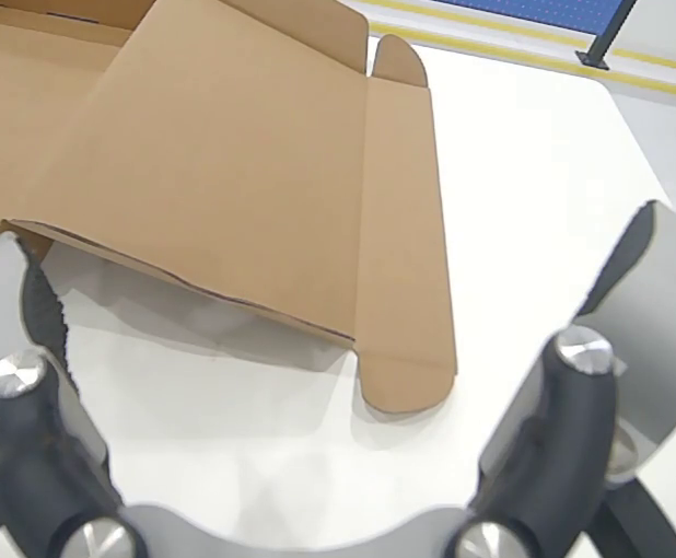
Q1. Determine the additional camera distance of pixel (359, 3) over pixel (532, 173).
1. 16 inches
2. 71 inches
3. 34 inches
4. 8 inches
A1. 2. 71 inches

Q2. Is pixel (540, 427) nearer to the camera than pixel (671, 162), or the other way round?
1. pixel (671, 162)
2. pixel (540, 427)
A2. 2. pixel (540, 427)

Q3. Which is nearer in depth, pixel (394, 433) or pixel (577, 523)?
1. pixel (577, 523)
2. pixel (394, 433)
A3. 1. pixel (577, 523)

